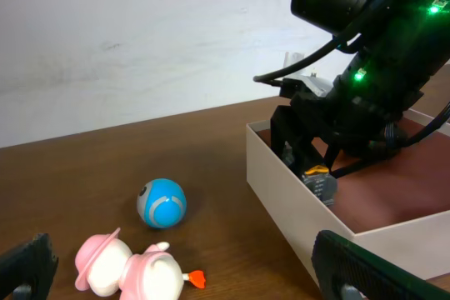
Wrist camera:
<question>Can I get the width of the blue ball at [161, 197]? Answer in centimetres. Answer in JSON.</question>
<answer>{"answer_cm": 5.6}</answer>
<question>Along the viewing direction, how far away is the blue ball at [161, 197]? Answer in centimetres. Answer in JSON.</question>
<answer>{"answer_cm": 30.4}</answer>
